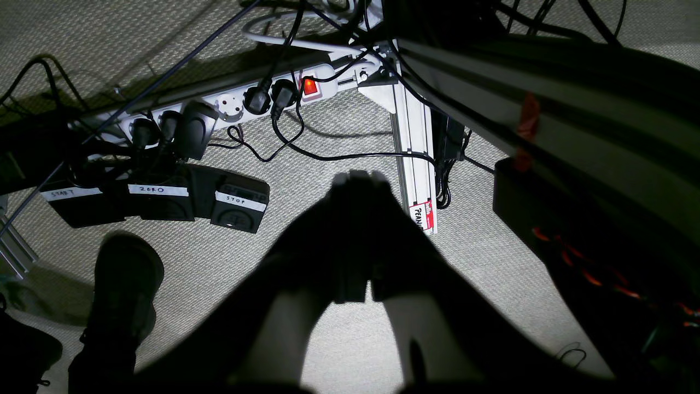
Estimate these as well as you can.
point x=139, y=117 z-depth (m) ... 0.45
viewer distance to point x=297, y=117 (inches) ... 22
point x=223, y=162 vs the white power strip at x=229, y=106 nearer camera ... white power strip at x=229, y=106
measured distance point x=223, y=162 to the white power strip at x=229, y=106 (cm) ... 15
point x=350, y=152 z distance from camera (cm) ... 60
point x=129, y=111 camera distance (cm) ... 45
